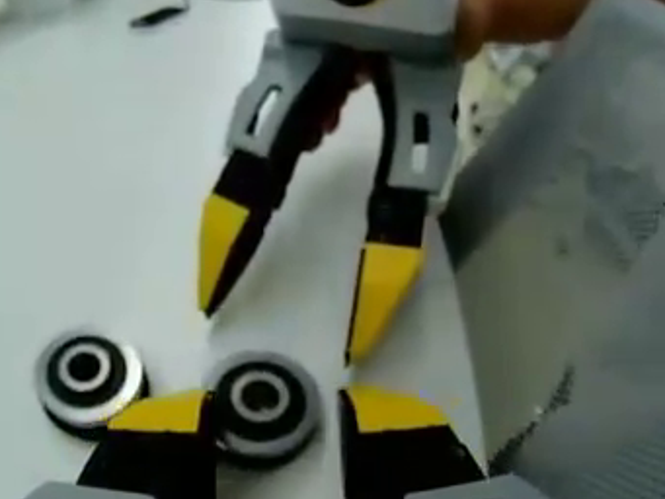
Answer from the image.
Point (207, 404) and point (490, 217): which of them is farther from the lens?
point (490, 217)
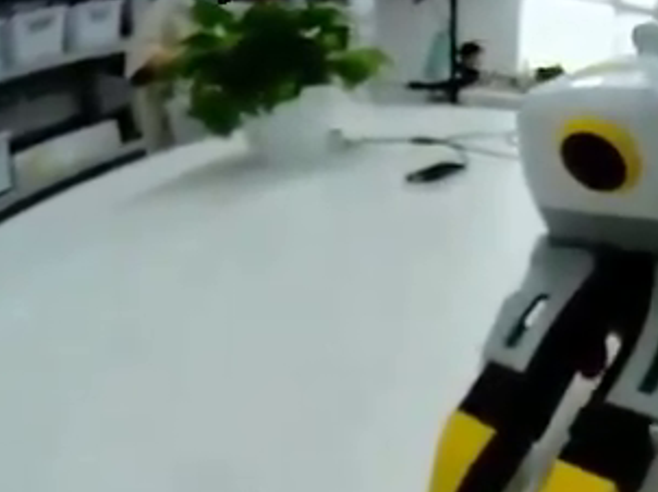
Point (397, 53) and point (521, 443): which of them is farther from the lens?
point (397, 53)
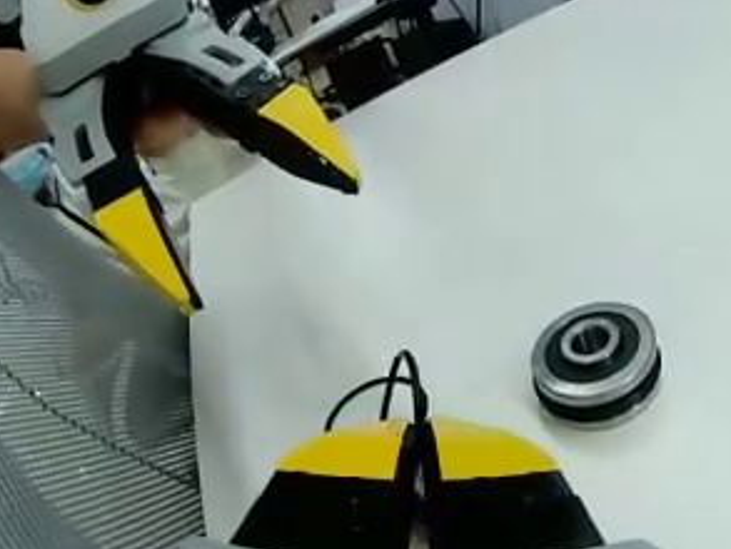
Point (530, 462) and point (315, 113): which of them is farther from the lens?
point (315, 113)
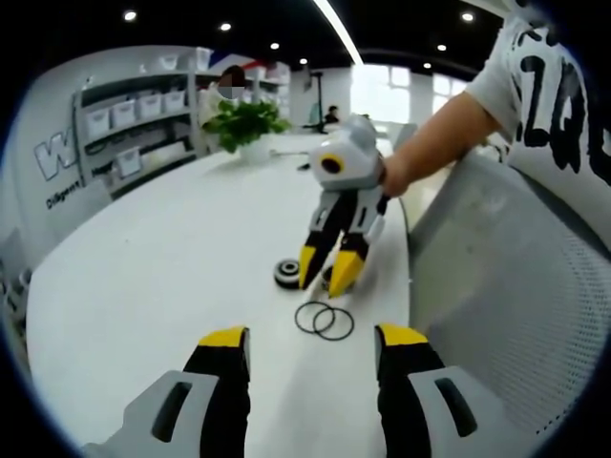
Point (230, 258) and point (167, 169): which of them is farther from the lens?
point (167, 169)
